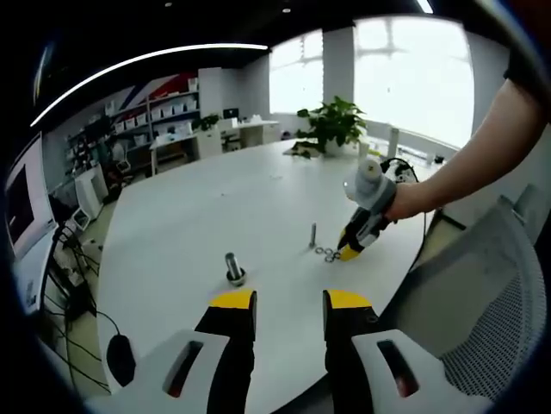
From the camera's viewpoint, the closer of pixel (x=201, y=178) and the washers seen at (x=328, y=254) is the washers seen at (x=328, y=254).
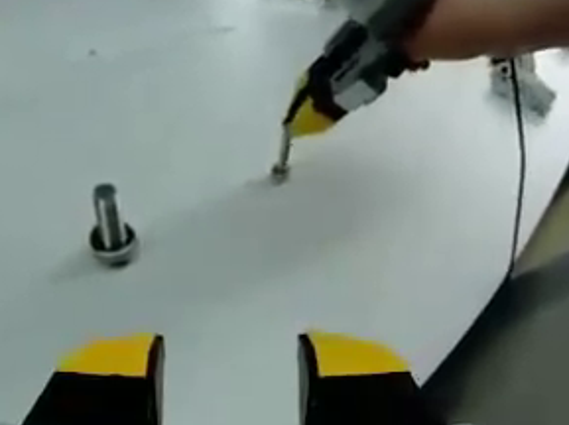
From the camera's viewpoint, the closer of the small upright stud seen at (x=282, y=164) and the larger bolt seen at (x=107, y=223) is the larger bolt.
